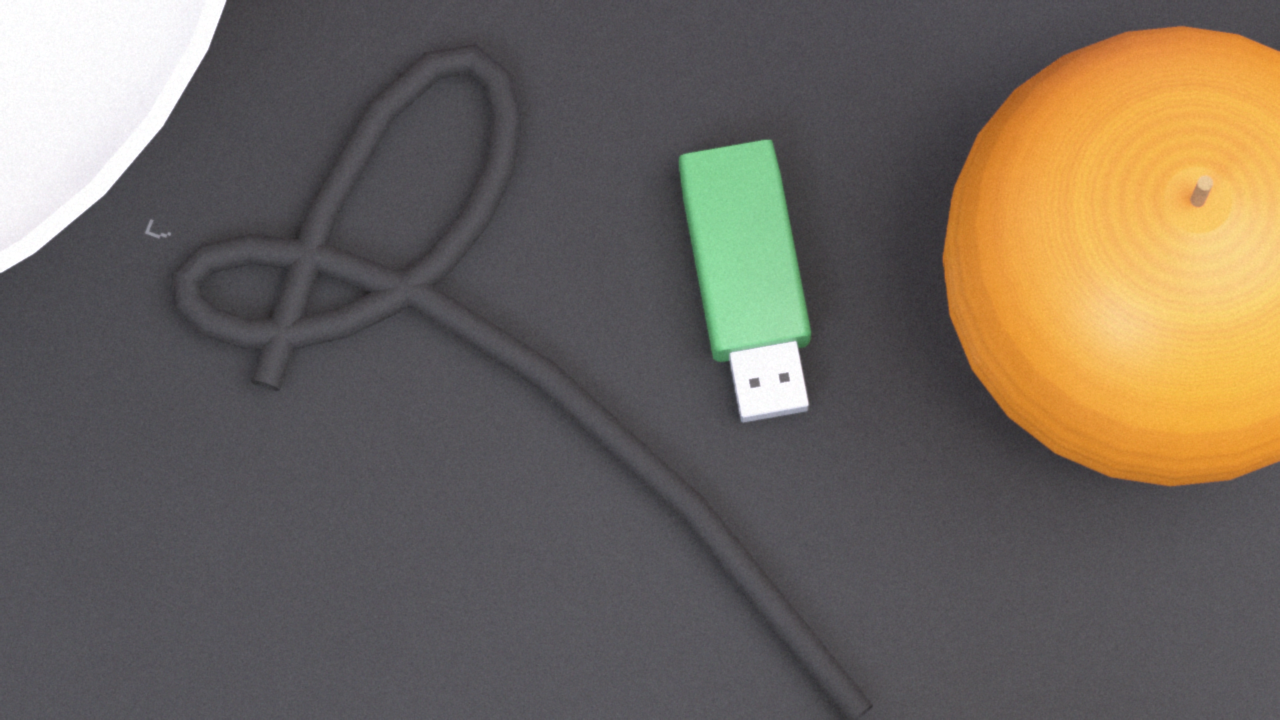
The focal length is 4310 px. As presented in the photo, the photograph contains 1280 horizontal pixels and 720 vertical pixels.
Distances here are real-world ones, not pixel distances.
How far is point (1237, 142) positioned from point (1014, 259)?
0.134 ft

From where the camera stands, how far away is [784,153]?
772 millimetres

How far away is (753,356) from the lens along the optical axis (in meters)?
0.756

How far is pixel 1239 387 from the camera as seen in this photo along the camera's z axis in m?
0.699

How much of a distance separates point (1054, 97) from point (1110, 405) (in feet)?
0.171

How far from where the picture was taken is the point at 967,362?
0.763 metres

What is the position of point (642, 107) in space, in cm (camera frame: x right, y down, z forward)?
(0.0, -4.5, 77.4)

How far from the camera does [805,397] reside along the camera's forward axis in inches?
29.70

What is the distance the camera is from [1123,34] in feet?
2.374

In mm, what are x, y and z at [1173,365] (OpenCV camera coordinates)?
(86, 1, 697)

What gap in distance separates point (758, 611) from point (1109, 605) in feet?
0.202

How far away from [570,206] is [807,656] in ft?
0.303

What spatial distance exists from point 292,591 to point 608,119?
0.335ft

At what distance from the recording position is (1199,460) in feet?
2.337

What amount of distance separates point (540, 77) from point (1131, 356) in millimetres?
135

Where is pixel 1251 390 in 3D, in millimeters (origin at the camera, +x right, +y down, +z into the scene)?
(99, 5, 700)

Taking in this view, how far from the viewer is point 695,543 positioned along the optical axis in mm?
756

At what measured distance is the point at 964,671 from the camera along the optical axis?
75.0cm
